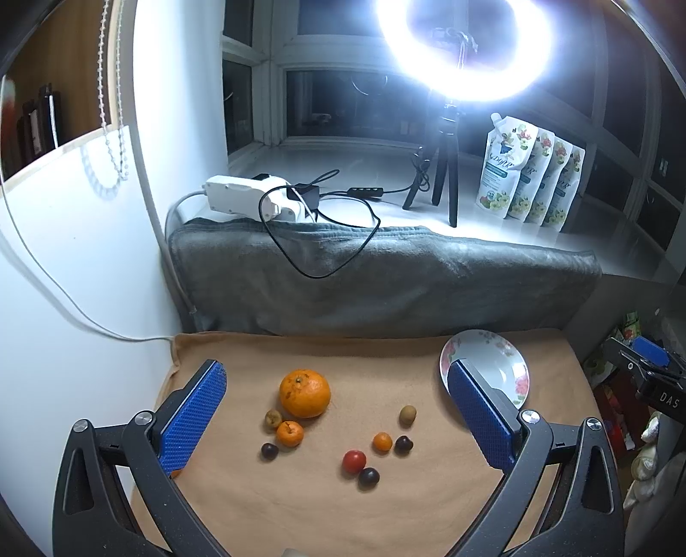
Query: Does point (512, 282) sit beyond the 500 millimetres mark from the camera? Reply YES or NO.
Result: NO
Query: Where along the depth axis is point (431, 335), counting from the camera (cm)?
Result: 43.3 centimetres
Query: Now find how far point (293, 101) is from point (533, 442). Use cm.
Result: 116.9 centimetres
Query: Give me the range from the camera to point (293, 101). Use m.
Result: 0.881 metres
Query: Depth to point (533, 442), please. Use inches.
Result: 2.0 inches
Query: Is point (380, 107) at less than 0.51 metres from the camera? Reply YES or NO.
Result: NO
